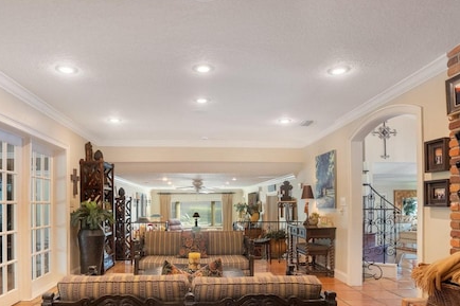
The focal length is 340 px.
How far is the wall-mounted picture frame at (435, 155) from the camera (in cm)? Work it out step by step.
Edge pixels: (436, 138), (436, 172)
Physical size: about 29.1 cm
Size in the image = 172 - 138 = 34 px
Distance = focal length * physical size / size in the image = 340 * 29.1 / 34 = 291.0 cm
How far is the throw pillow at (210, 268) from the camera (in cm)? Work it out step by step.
Edge pixels: (194, 273), (222, 273)
Physical size: about 26.2 cm
Size in the image = 222 - 194 = 28 px
Distance = focal length * physical size / size in the image = 340 * 26.2 / 28 = 318.1 cm
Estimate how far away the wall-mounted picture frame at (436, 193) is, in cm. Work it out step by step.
Edge pixels: (436, 179), (436, 207)
Physical size: about 23.8 cm
Size in the image = 207 - 179 = 28 px
Distance = focal length * physical size / size in the image = 340 * 23.8 / 28 = 289.0 cm
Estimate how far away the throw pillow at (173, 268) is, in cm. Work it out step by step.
Edge pixels: (161, 273), (186, 273)
Physical size: about 23.9 cm
Size in the image = 186 - 161 = 25 px
Distance = focal length * physical size / size in the image = 340 * 23.9 / 25 = 325.0 cm
